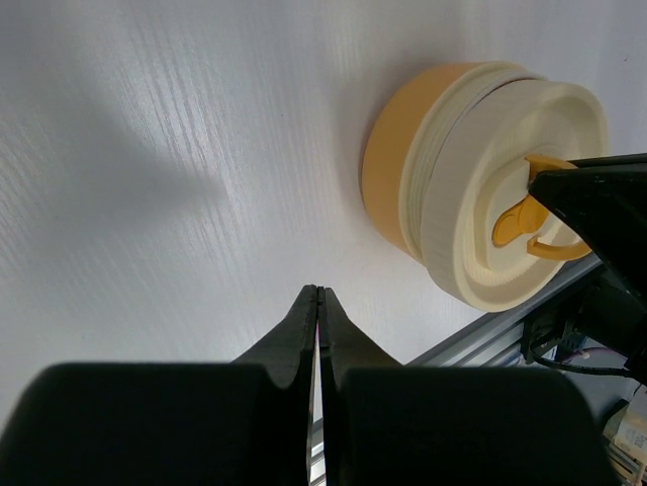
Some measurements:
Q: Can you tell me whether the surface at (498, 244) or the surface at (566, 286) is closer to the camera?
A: surface at (498, 244)
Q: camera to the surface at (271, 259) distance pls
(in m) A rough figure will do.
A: 0.22
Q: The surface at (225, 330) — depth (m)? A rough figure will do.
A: 0.22
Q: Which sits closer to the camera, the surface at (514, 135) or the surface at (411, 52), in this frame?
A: surface at (514, 135)
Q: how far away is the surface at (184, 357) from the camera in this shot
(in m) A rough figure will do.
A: 0.21
